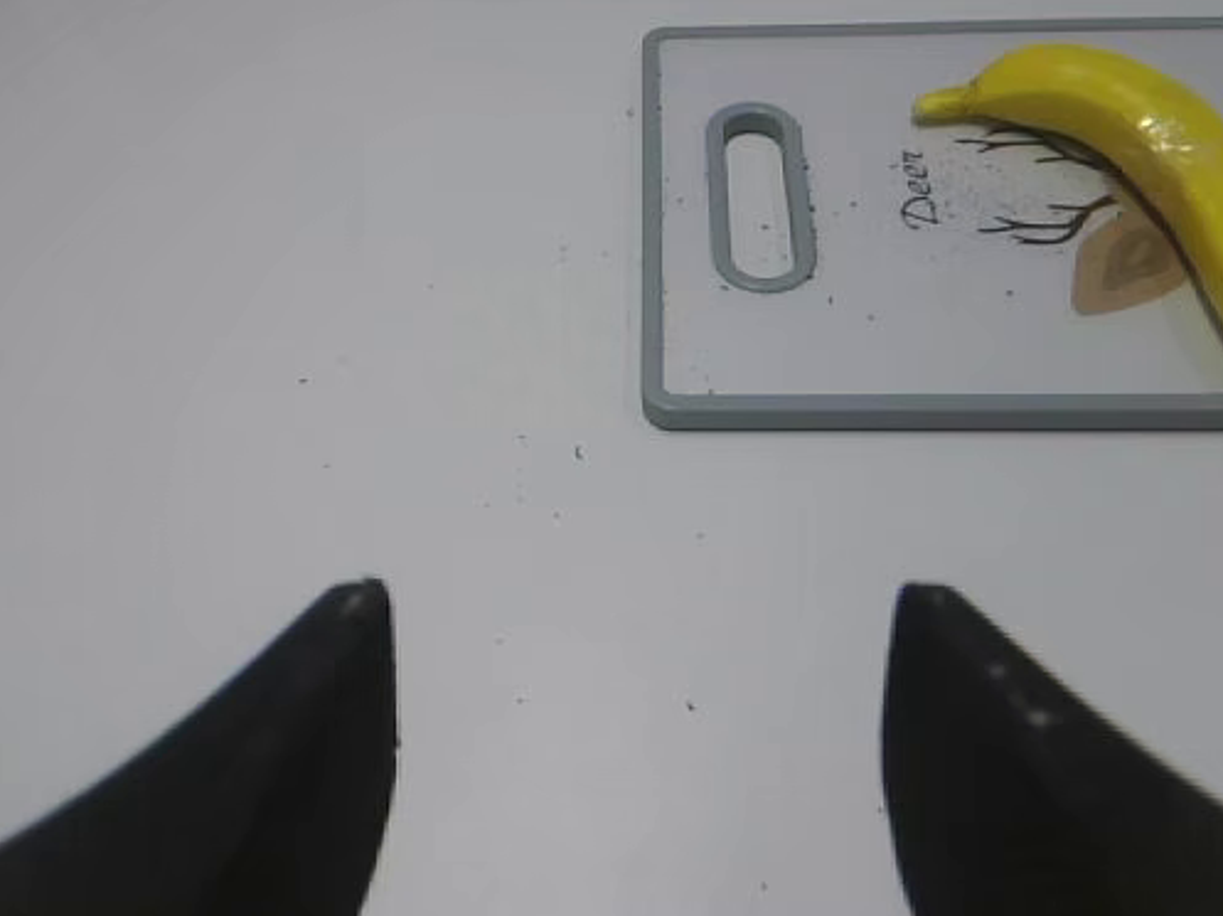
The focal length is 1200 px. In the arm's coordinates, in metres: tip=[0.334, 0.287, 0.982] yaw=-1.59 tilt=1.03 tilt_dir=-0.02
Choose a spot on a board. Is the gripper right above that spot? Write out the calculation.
Board: at (808, 377)
Going straight down, the gripper lands: below the picture
Offset right in the picture ≈ 0.066 m
Offset up in the picture ≈ 0.209 m
Picture right, in the arm's axes = (cos(yaw), sin(yaw)) = (cos(-1.59), sin(-1.59)) = (-0.019, -1.000)
Picture up, in the arm's axes = (-sin(yaw), cos(yaw)) = (1.000, -0.019)
Move = offset right * picture right + offset up * picture up = 0.066 * (-0.019, -1.000) + 0.209 * (1.000, -0.019) = (0.208, -0.070) m
Goal = tip + move = (0.334, 0.287) + (0.208, -0.070) = (0.542, 0.217) m
Distance to move = sqrt(0.208^2 + (-0.070)^2) = 0.219 m
Lined up (within 0.02 m)? 0.219 >= 0.02, so no
